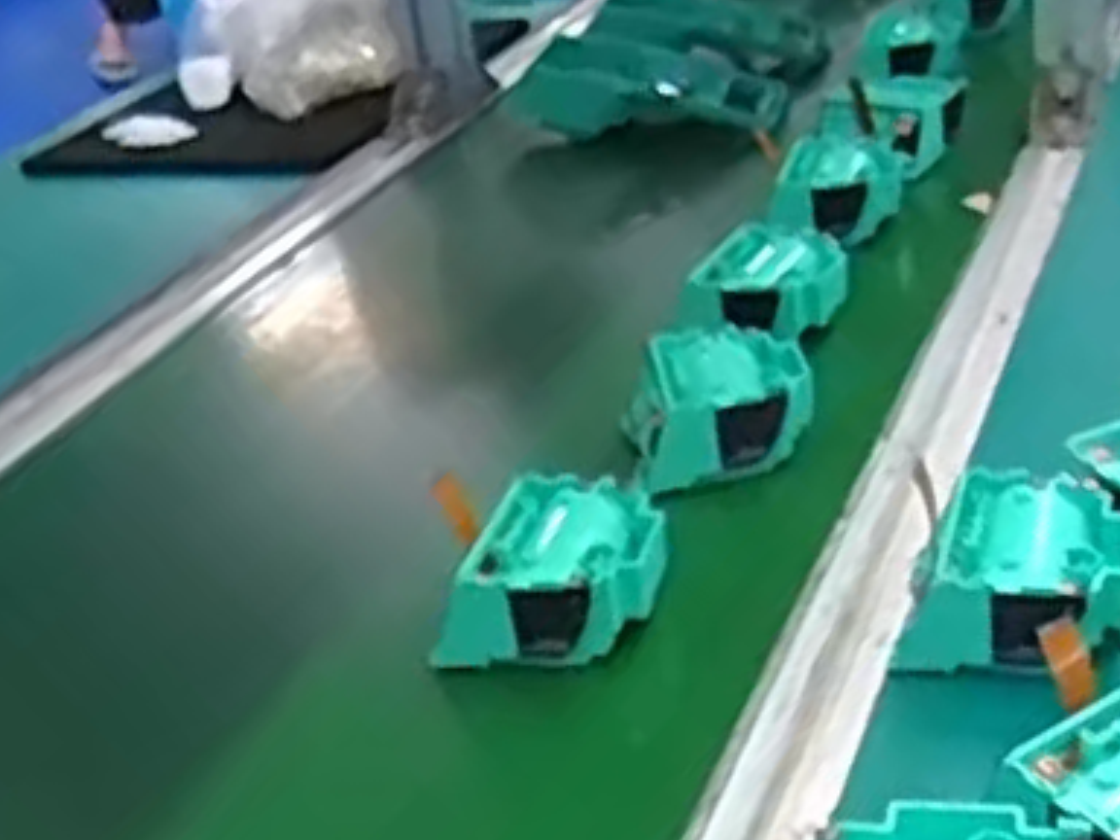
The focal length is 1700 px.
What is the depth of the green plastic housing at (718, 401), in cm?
74.0
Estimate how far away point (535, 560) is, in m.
0.610
